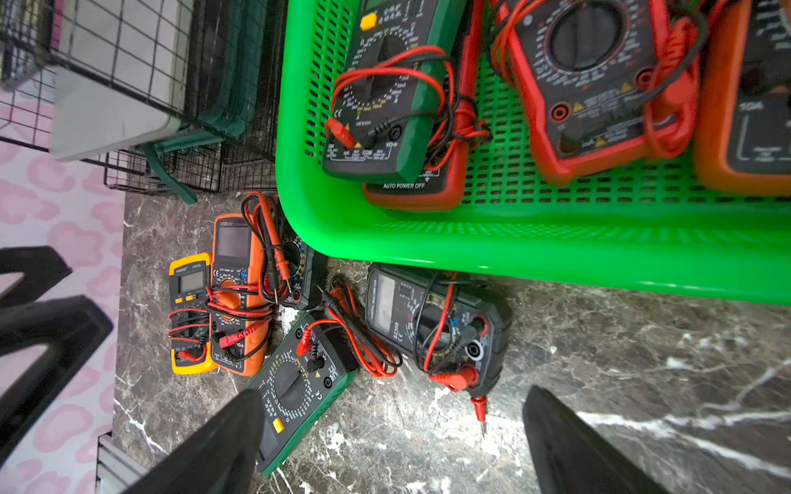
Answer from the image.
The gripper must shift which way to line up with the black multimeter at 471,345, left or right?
right
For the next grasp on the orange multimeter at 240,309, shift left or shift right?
left
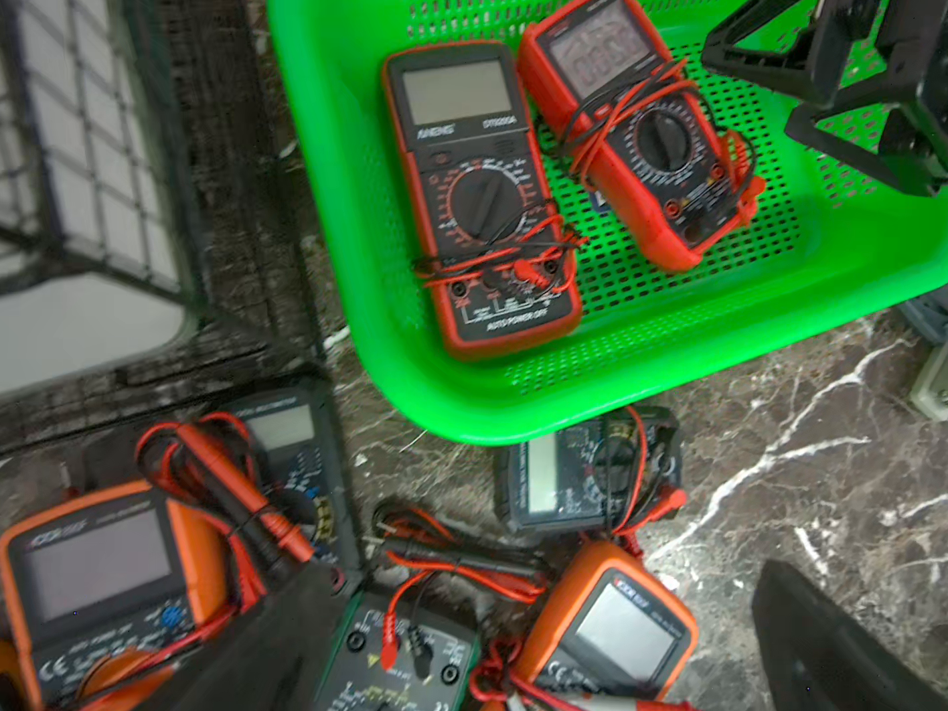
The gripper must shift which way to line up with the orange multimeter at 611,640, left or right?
right
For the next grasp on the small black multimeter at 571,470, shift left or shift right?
right
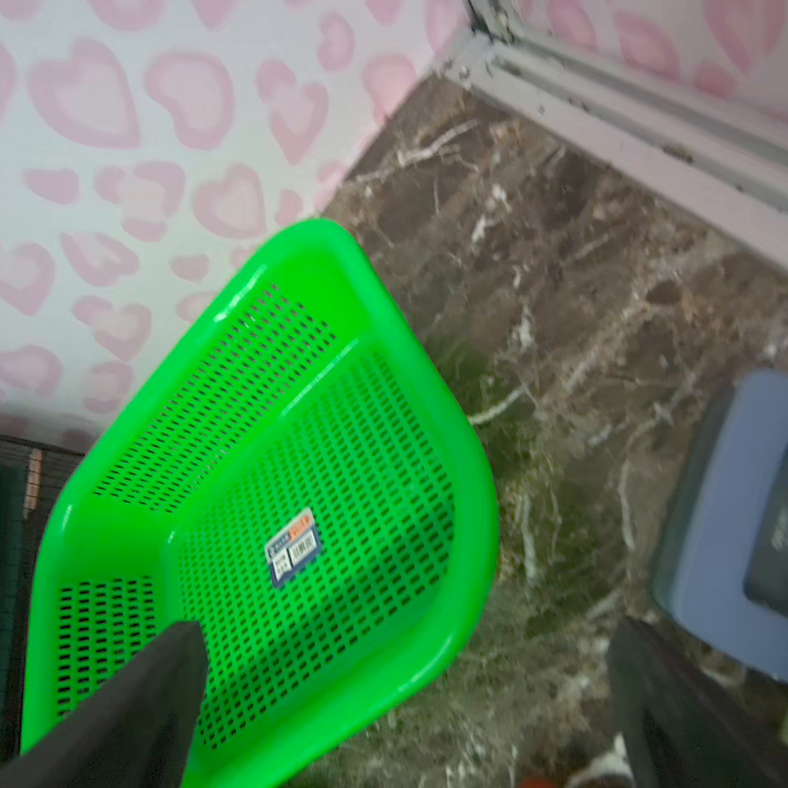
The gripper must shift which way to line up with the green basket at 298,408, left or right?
left
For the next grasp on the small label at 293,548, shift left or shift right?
left
